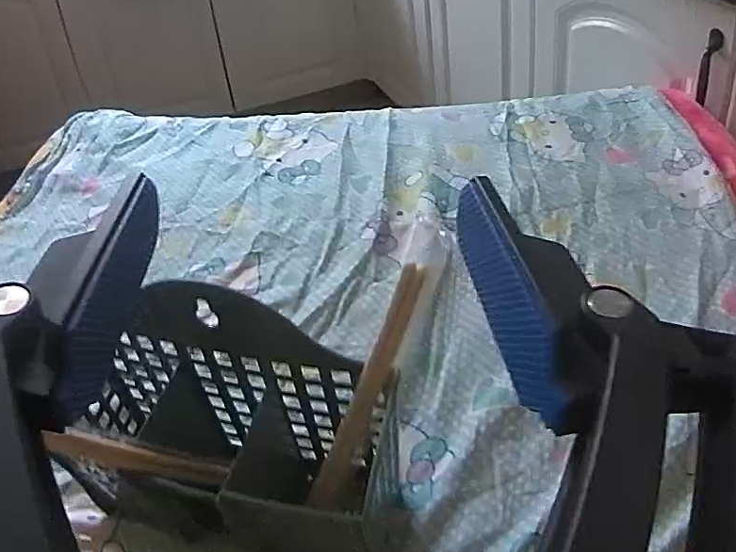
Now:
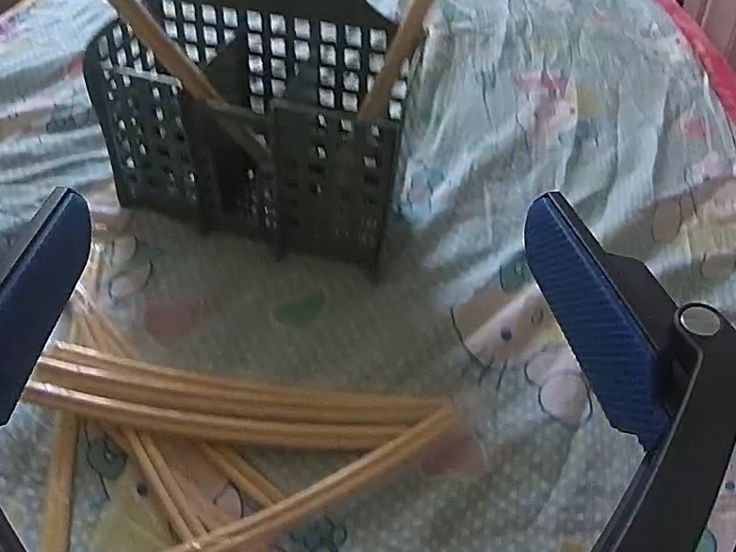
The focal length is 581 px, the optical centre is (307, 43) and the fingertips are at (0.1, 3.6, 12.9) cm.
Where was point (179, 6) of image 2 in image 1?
[114, 334]
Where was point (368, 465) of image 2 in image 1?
out of view
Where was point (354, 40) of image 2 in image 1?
[313, 376]
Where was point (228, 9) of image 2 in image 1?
[166, 343]
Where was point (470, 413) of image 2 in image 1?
out of view
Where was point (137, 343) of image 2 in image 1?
out of view
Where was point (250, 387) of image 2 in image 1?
out of view
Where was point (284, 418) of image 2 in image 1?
out of view
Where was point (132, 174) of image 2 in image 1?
[107, 494]
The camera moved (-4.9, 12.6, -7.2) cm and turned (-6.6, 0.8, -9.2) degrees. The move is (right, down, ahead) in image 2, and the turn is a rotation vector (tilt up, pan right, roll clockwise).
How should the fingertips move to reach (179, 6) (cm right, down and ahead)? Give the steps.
Match in image 1: (114, 334)
Lens distortion: too large to triangulate
Depth ≈ 35.3 cm
Right of the camera = (x - centre x) * depth / focal length = (179 - 307) * 35.3 / 581 = -7.8 cm
Down from the camera = (y - centre y) * depth / focal length = (6 - 43) * 35.3 / 581 = -2.2 cm
Offset = (right, down, depth) - fingertips = (-7.8, -2.2, 35.3) - (0.1, 3.6, 12.9) = (-7.9, -5.8, 22.4) cm
Is that point where the fingertips would close? no
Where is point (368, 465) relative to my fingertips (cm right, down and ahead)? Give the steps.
Match in image 1: out of view, so can't triangulate
Depth ≈ 19.3 cm
Right of the camera ≈ 2.5 cm
Down from the camera ≈ 17.6 cm
Offset = (right, down, depth) - fingertips = (2.5, 17.6, 19.3) - (0.1, 3.6, 12.9) = (2.4, 14.0, 6.4) cm
Is that point where the fingertips would close? no
